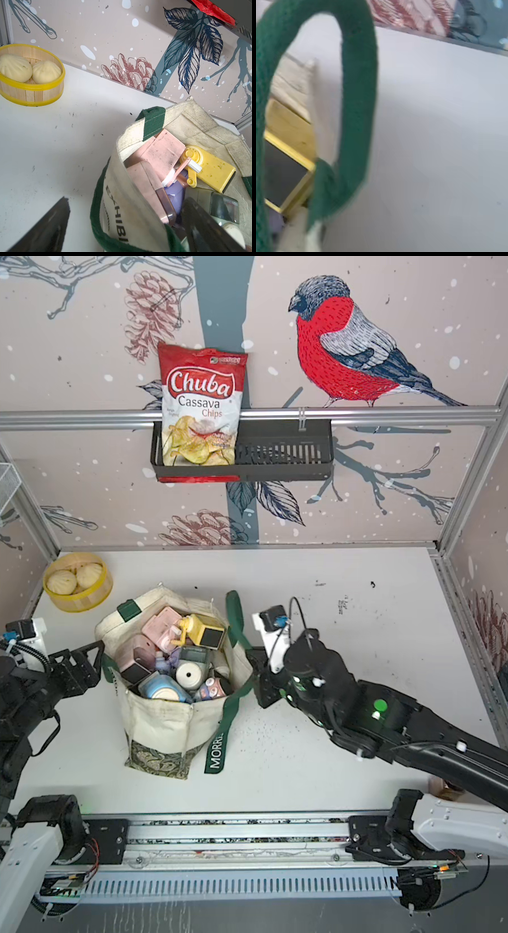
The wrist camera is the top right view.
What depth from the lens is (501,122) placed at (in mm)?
531

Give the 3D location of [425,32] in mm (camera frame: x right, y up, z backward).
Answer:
(66, 155, -686)

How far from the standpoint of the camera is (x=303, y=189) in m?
0.23

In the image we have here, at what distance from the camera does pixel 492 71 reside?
0.60m

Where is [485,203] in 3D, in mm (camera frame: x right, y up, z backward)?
(107, -83, -450)

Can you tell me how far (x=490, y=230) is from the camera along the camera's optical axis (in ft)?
1.41

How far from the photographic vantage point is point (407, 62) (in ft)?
1.97

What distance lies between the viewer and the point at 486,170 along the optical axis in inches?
18.90

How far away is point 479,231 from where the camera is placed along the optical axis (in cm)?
42.6

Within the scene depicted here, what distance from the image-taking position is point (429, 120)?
0.52 metres

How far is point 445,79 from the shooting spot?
578mm

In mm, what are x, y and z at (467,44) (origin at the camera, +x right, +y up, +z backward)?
(130, 127, -672)
